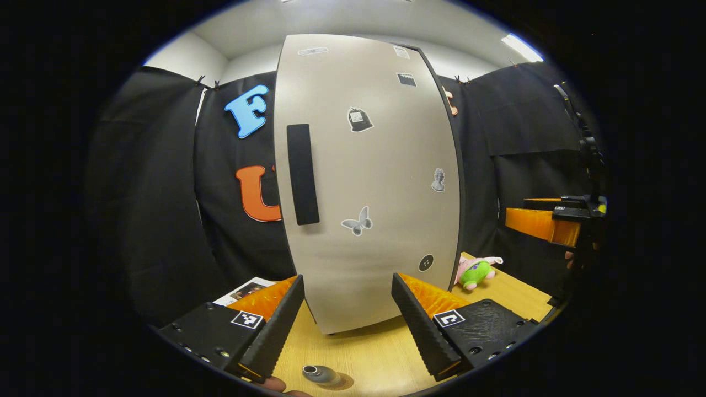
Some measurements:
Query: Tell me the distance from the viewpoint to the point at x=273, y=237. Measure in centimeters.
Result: 74.7 centimeters
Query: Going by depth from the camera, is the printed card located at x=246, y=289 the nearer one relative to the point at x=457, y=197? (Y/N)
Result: N
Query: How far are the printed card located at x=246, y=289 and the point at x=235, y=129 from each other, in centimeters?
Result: 83.6 centimeters
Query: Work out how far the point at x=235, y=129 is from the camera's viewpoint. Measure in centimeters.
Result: 69.4 centimeters
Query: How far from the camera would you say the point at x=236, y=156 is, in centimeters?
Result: 70.4 centimeters
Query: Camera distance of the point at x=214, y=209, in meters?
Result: 0.686 meters
